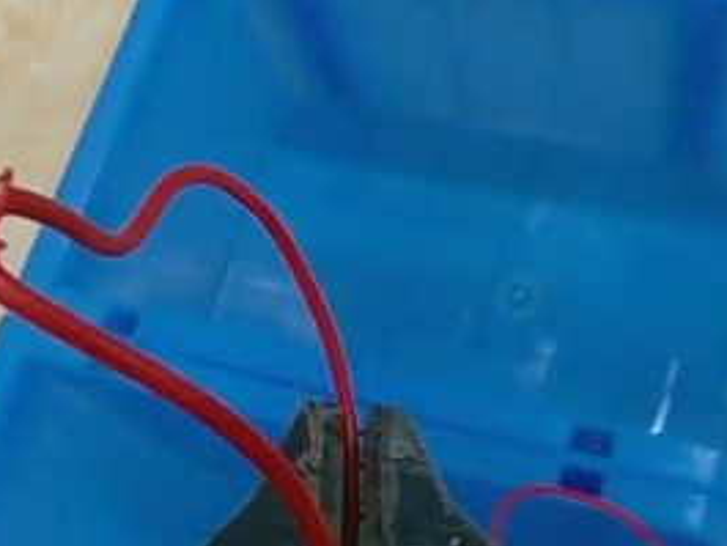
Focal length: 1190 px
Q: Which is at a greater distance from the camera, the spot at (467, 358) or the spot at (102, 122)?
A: The spot at (467, 358).
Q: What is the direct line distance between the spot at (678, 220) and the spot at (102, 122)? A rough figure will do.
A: Approx. 0.21 metres.
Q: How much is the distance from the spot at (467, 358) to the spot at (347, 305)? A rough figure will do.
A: Approx. 0.05 metres.
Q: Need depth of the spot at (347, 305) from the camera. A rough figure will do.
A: Approx. 0.45 metres.
